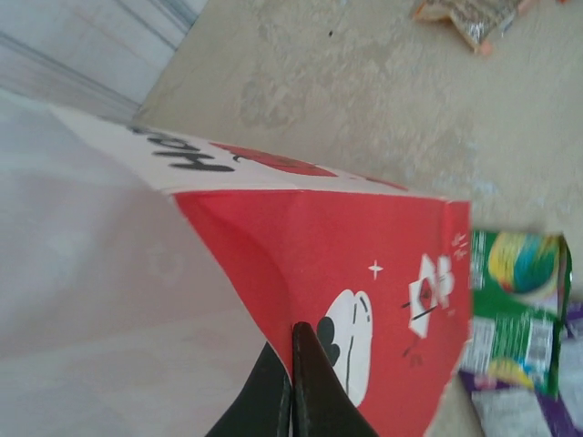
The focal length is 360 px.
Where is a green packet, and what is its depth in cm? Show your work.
Location: (521, 270)
Endpoints: (510, 382), (523, 233)
Size in the image = sqrt((523 - 510)^2 + (382 - 233)^2) = 150 px
Actual size: about 12.8 cm
Distance from the camera = focal length * actual size / size in the image = 360 * 12.8 / 150 = 30.7 cm
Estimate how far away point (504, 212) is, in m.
0.335
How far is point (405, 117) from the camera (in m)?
0.367
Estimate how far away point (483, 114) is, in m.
0.345
